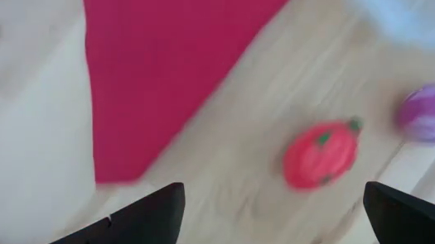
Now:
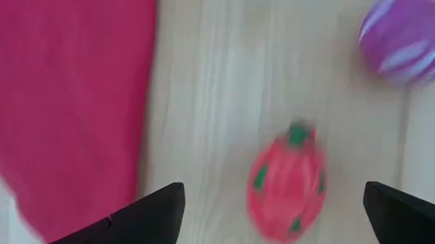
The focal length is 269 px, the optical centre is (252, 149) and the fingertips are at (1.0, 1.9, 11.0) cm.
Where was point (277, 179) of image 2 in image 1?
[330, 146]
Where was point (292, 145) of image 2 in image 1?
[351, 130]
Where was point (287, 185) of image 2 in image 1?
[334, 153]
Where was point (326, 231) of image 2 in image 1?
[315, 196]
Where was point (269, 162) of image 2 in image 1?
[330, 133]
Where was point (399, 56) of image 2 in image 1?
[428, 123]
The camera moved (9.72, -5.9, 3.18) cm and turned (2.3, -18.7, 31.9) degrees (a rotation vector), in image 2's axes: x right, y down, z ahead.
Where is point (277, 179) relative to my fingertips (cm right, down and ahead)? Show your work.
Same point in image 1: (330, 146)
Lens distortion: small
With the camera's turn undone = (330, 146) rotated by (-2.3, 18.7, -31.9) degrees = (420, 83)
Shift in x = 420 - 277 = 143 px
Pixels from centre = 420 - 252 = 168 px
Depth = (focal length * move right - pixels from centre * move ahead) / shift = (269 * 9.72 - 168 * 3.18) / 143 = (2614.68 - 534.24) / 143 = 2080.44 / 143 = 14.5 cm
Right of the camera = (x - centre x) * depth / focal length = (277 - 252) * 14.5 / 269 = 1.3 cm
Down from the camera = (y - centre y) * depth / focal length = (179 - 149) * 14.5 / 269 = 1.6 cm
From the fingertips = (right, down, depth) - fingertips = (1.3, 1.6, 14.5) - (1.0, 1.9, 11.0) = (0.3, -0.3, 3.5) cm
If I closed now, would that point be between the fingertips? no
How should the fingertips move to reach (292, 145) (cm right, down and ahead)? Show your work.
Same point in image 1: (351, 130)
Lens distortion: small
With the camera's turn undone = (351, 130) rotated by (-2.3, 18.7, -31.9) degrees = (434, 53)
Shift in x = 434 - 292 = 142 px
Pixels from centre = 434 - 252 = 182 px
Depth = (focal length * move right - pixels from centre * move ahead) / shift = (269 * 9.72 - 182 * 3.18) / 142 = (2614.68 - 578.76) / 142 = 2035.92 / 142 = 14.3 cm
Right of the camera = (x - centre x) * depth / focal length = (292 - 252) * 14.3 / 269 = 2.1 cm
Down from the camera = (y - centre y) * depth / focal length = (145 - 149) * 14.3 / 269 = -0.2 cm
From the fingertips = (right, down, depth) - fingertips = (2.1, -0.2, 14.3) - (1.0, 1.9, 11.0) = (1.1, -2.1, 3.3) cm
If I closed now, would that point be between the fingertips? no
